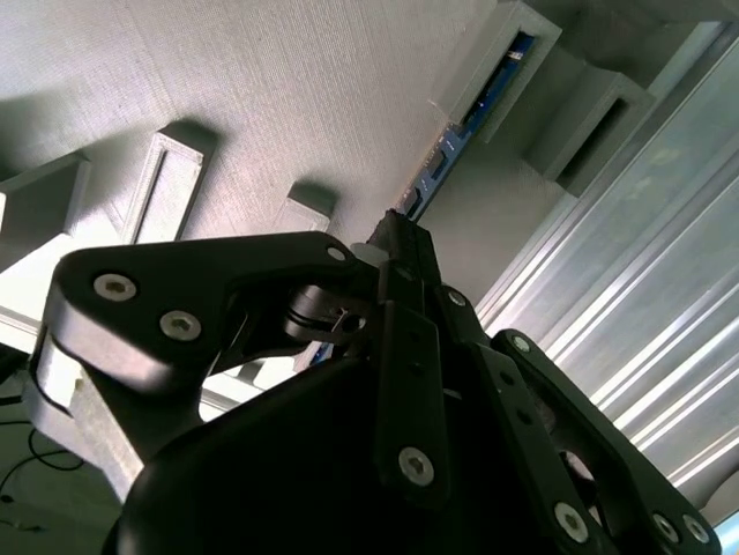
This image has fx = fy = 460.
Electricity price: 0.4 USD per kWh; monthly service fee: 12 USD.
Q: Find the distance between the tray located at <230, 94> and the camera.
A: 15.2 cm
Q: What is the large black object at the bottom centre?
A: A robot gripper
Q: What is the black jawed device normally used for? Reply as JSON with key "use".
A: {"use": "gripping and moving objects"}
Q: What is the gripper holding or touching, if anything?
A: A thin blue circuit board
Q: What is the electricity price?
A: 0.4 USD per kWh
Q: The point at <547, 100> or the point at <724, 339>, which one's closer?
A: The point at <547, 100>
